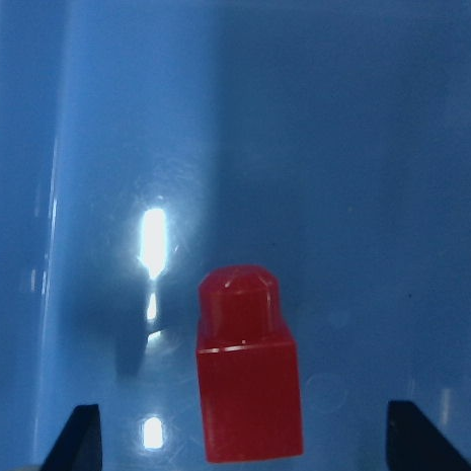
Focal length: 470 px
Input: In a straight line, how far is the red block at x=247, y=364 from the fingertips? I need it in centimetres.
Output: 2.7
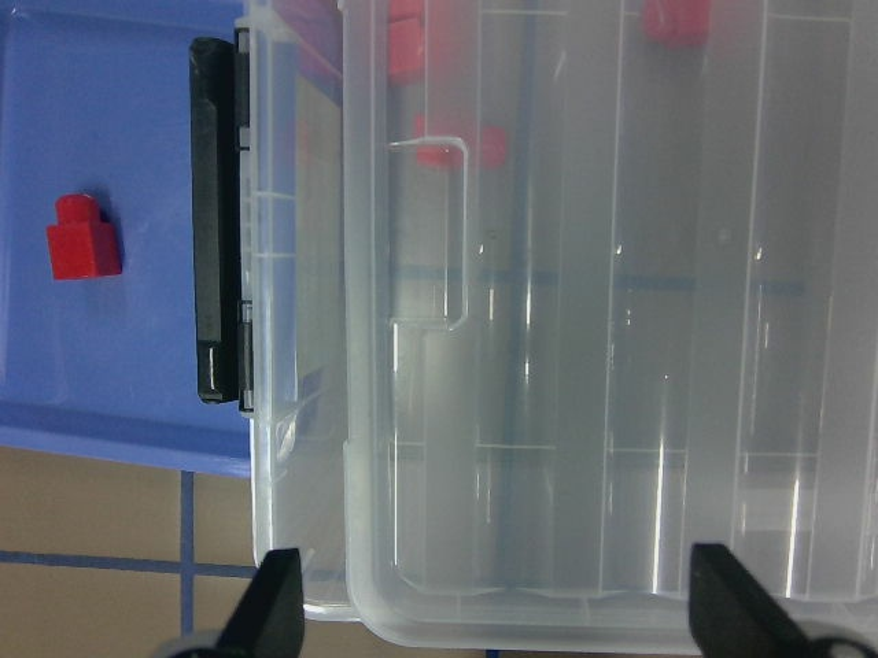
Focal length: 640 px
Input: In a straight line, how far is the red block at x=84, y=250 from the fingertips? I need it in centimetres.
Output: 38.4
